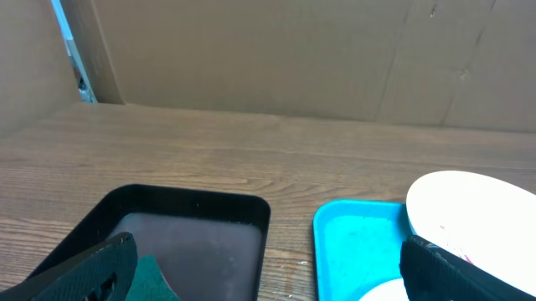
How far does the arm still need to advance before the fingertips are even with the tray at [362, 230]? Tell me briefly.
17.6 centimetres along the approach axis.
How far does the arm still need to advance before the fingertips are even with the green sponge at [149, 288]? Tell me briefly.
8.0 centimetres along the approach axis.
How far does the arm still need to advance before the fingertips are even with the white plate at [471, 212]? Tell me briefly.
19.4 centimetres along the approach axis.
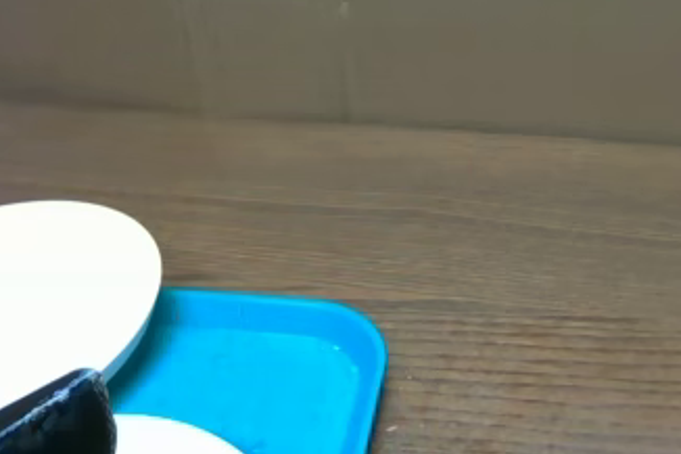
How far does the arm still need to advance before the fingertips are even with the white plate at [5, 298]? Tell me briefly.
23.9 centimetres along the approach axis.
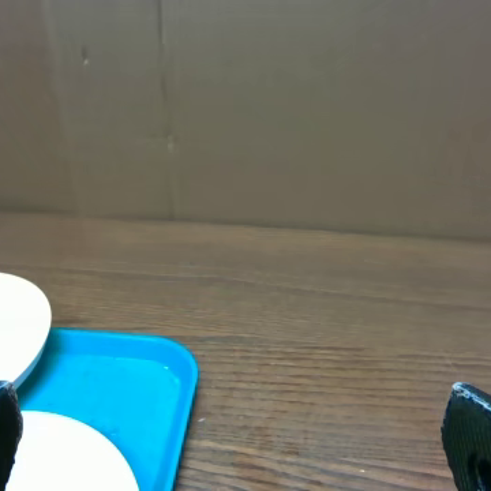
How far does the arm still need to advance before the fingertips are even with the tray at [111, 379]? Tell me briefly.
20.2 centimetres along the approach axis.
